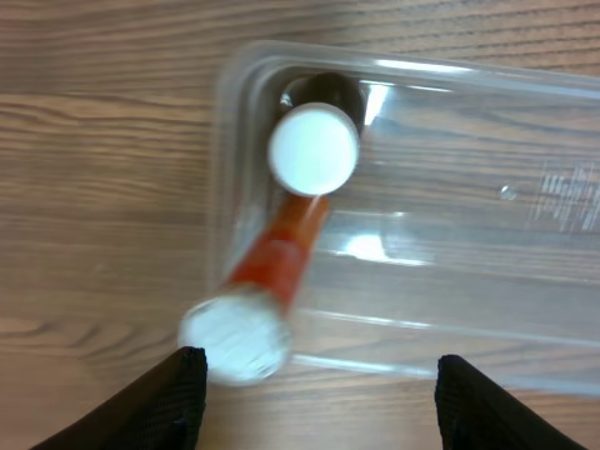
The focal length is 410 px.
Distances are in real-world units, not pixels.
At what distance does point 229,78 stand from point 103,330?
8.13 inches

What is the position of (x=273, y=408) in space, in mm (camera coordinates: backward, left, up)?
(-322, 21, -145)

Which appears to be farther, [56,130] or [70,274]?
[70,274]

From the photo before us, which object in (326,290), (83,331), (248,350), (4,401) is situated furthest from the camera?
(4,401)

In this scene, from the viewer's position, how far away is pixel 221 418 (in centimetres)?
33.0

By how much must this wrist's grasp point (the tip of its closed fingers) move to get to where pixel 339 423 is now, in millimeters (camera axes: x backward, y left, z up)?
(-229, -28, -125)

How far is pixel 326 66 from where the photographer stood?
0.756ft

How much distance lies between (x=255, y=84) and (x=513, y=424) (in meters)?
0.22

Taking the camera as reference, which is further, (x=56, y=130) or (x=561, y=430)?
(x=561, y=430)

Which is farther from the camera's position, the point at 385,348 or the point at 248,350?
the point at 385,348

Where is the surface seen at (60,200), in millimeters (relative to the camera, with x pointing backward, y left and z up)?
(-272, 156, 16)

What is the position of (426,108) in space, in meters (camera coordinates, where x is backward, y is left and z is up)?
(-0.234, -0.074, 0.068)

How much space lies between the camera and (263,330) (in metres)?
0.12

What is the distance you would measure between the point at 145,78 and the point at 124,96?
18mm

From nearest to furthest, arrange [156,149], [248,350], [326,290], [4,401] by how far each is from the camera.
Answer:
1. [248,350]
2. [156,149]
3. [326,290]
4. [4,401]

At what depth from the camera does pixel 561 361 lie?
0.29 meters

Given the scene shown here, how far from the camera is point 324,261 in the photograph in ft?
0.90

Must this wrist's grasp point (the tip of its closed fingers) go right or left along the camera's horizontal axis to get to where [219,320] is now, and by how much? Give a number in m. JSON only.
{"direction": "left", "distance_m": 0.027}

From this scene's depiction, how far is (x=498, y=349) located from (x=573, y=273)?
0.247 ft

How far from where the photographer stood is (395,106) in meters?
0.23

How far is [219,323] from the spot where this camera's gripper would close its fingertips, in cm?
3.9

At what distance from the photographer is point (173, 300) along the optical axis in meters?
0.29

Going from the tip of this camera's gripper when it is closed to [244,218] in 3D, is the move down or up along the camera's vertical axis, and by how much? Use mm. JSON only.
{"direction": "up", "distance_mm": 38}

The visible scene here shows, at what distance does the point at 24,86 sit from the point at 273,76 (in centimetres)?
14.9

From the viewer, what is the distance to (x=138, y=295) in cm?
29.4

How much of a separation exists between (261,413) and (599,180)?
0.29m

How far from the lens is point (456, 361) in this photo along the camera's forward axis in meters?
0.09
